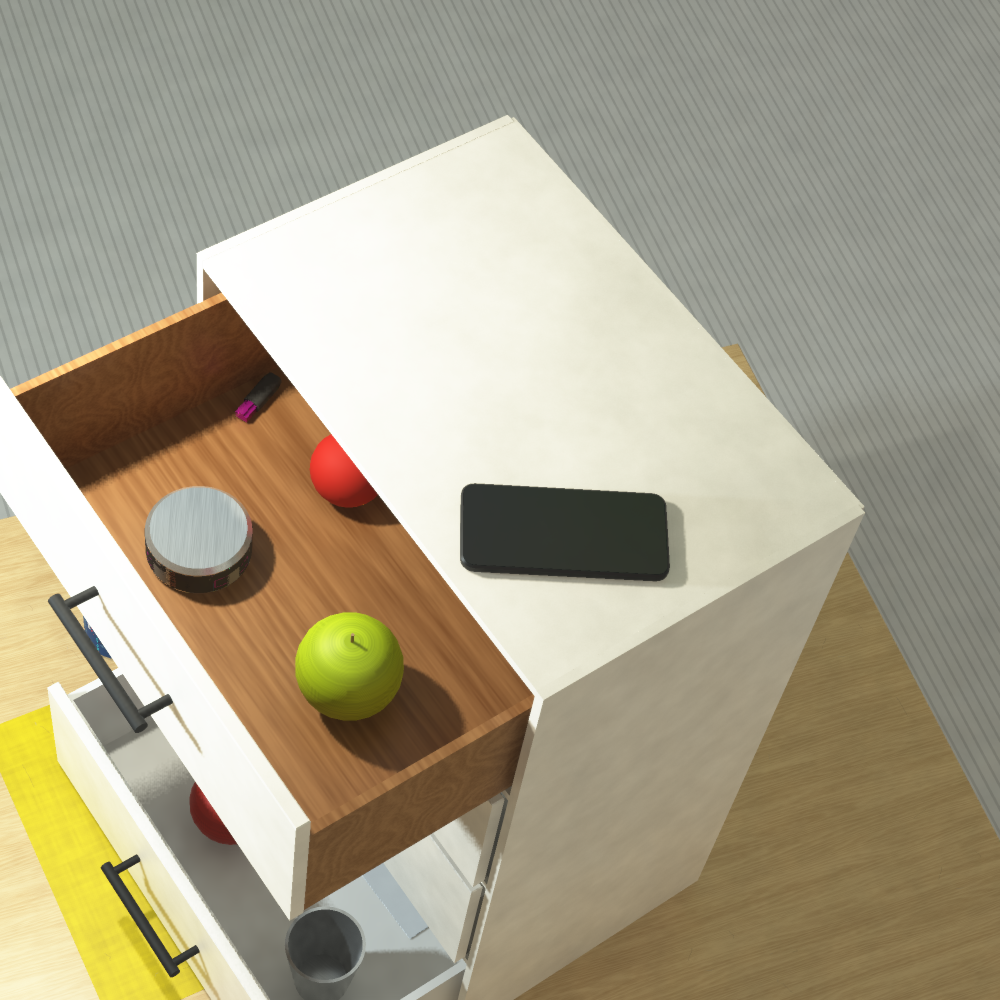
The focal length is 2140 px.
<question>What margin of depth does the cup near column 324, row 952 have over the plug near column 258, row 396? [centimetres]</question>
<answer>27 cm</answer>
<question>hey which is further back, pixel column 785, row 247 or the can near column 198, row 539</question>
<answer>Pixel column 785, row 247</answer>
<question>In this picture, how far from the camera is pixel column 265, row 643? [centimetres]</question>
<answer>168 cm</answer>
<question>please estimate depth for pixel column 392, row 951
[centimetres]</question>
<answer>209 cm</answer>
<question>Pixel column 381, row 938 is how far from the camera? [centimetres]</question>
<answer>209 cm</answer>
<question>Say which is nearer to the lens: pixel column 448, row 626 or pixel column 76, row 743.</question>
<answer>Pixel column 448, row 626</answer>
